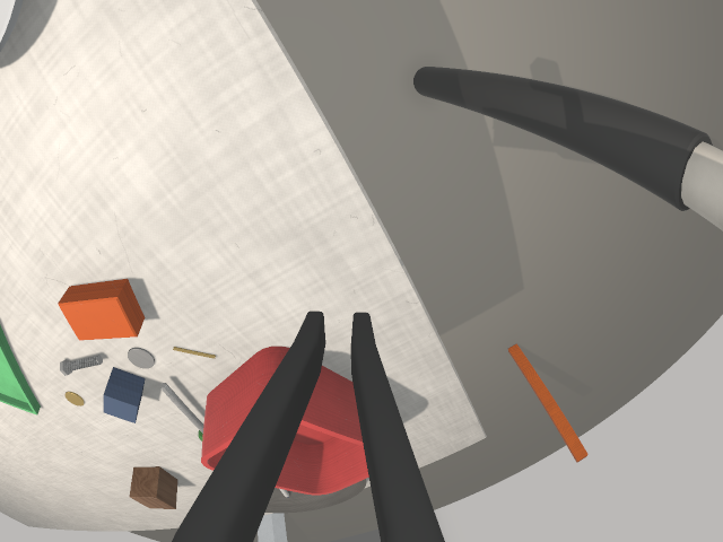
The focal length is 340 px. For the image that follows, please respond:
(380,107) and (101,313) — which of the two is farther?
(380,107)

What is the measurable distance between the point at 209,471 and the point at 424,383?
298 mm

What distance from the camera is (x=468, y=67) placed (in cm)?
82.7

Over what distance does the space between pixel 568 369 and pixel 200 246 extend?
2508 millimetres

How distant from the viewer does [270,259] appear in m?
0.202

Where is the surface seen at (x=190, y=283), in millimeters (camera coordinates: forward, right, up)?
(199, -110, -8)

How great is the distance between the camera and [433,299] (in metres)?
1.311

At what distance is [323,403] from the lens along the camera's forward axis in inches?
9.10

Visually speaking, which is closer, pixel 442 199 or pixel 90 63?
pixel 90 63

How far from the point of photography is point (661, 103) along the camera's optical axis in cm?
97.2

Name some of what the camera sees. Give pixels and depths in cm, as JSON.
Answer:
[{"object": "bolt", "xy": [79, 364], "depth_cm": 20.5}, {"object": "bin", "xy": [310, 448], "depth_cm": 33.1}, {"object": "block", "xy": [102, 309], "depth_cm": 17.0}, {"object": "coin", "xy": [140, 358], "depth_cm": 22.3}, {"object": "cube", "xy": [154, 488], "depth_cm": 30.4}]

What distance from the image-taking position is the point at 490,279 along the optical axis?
1.318 m

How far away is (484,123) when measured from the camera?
938 millimetres

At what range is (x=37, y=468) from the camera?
0.318 m

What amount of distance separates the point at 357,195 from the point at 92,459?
1.600 feet

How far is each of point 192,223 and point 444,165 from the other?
0.943 m

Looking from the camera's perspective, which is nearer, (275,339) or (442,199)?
(275,339)

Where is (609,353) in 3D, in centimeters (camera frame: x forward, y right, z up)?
(210.0, 194.0, -65.0)
